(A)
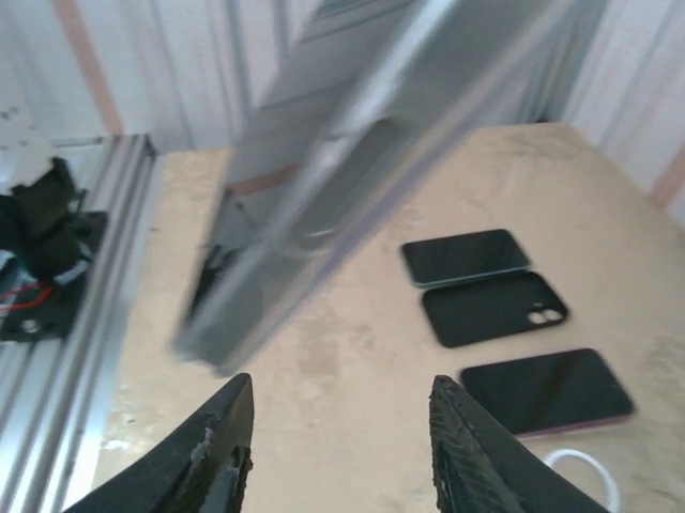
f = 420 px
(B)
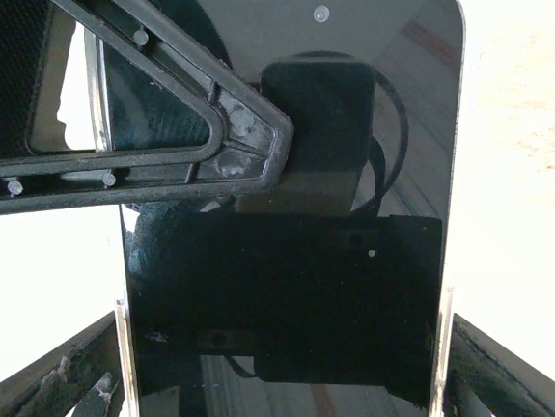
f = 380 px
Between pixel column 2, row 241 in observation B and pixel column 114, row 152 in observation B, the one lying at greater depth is pixel column 2, row 241 in observation B.
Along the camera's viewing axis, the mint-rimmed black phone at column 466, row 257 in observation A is 20.0 inches out.
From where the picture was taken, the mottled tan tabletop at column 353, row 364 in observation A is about 16.3 inches away.
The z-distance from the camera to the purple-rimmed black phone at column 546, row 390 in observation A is 15.3 inches.
